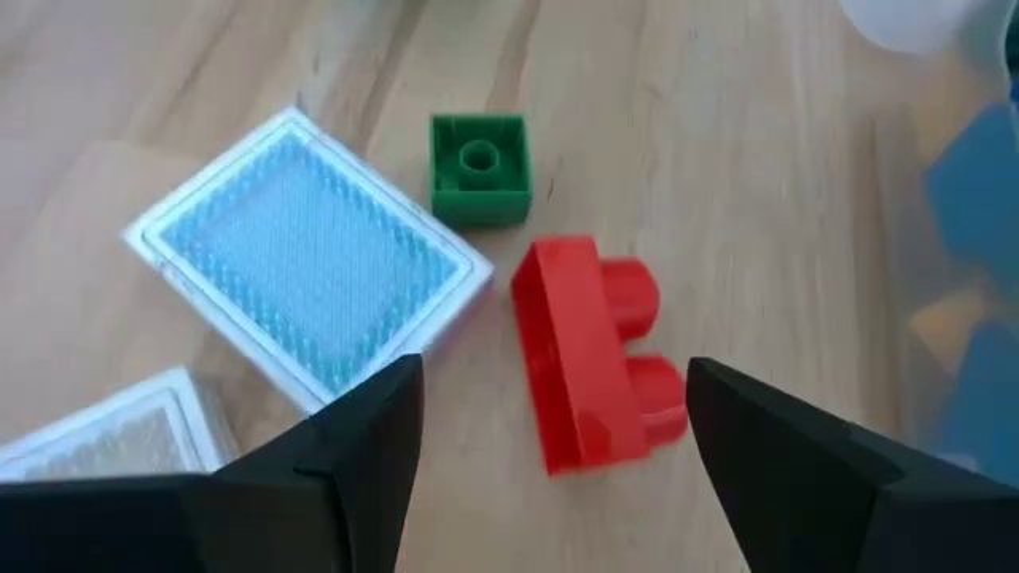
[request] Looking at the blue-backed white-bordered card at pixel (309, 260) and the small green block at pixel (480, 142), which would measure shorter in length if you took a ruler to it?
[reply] The small green block
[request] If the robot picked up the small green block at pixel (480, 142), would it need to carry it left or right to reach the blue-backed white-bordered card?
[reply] Left
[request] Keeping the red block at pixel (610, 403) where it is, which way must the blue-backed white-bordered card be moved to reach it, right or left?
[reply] Right
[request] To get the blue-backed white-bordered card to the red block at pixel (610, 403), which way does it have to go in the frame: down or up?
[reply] Down
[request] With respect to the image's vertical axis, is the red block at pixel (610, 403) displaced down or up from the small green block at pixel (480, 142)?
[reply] Down
